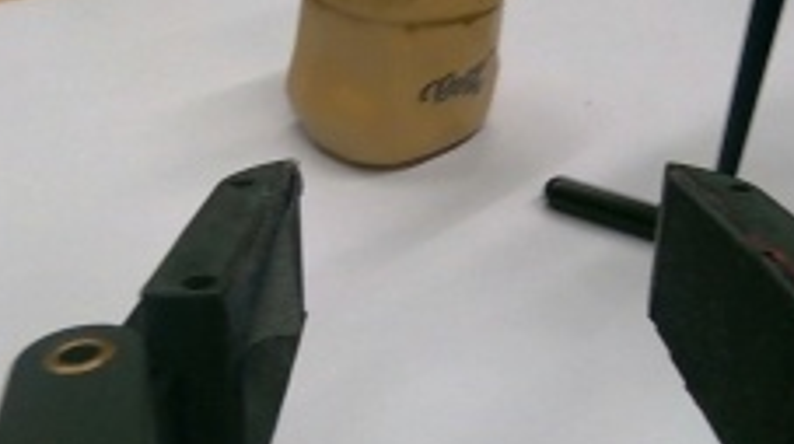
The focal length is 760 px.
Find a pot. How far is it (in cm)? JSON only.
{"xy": [400, 54], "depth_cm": 26.2}
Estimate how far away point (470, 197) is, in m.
0.280
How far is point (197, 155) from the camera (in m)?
0.289
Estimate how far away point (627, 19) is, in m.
0.431
